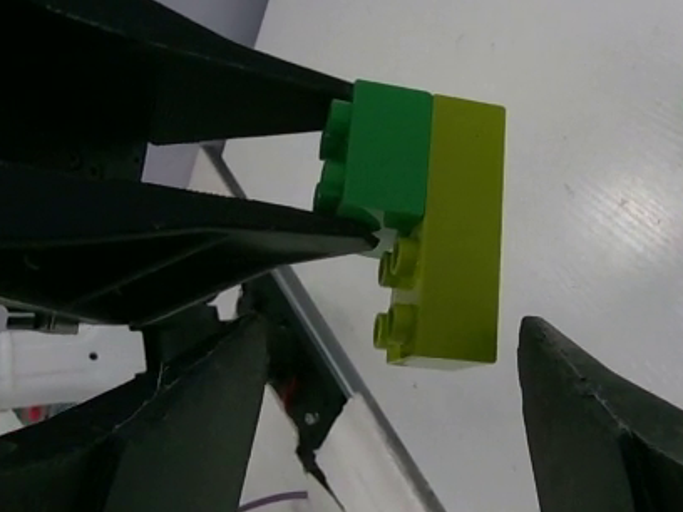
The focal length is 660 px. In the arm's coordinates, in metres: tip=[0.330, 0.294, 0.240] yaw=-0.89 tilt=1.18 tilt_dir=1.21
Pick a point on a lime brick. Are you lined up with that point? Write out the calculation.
Lime brick: at (459, 226)
Going straight down, the gripper lands at: (401, 327)
Error right in the image ≈ 0.007 m
Error up in the image ≈ 0.024 m
Image right, in the arm's axes = (cos(yaw), sin(yaw)) = (cos(-0.89), sin(-0.89)) = (0.629, -0.777)
Image up, in the arm's axes = (-sin(yaw), cos(yaw)) = (0.777, 0.629)
Move = error right × image right + error up × image up = 0.007 × (0.629, -0.777) + 0.024 × (0.777, 0.629) = (0.023, 0.010) m
Goal = tip + move = (0.330, 0.294) + (0.023, 0.010) = (0.353, 0.304) m
Distance to move = √(0.023² + 0.010²) = 0.025 m
Lined up (within 0.02 m)? 0.025 ≥ 0.02, so no
